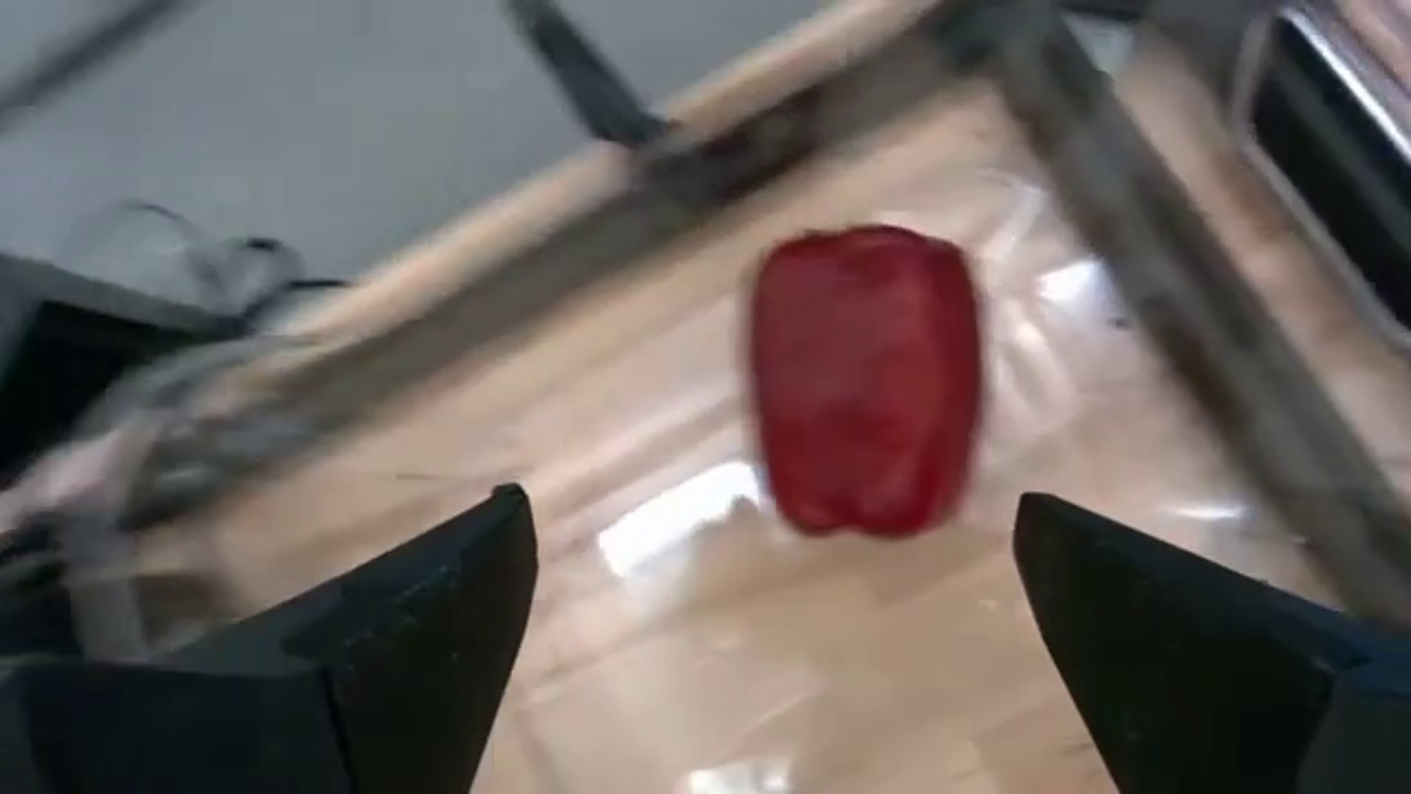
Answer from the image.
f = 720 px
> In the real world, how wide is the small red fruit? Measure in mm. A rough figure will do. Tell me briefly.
The width across the small red fruit works out to 67 millimeters.
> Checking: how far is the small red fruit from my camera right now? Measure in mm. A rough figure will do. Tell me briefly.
The small red fruit lies at roughly 184 millimeters from the camera.
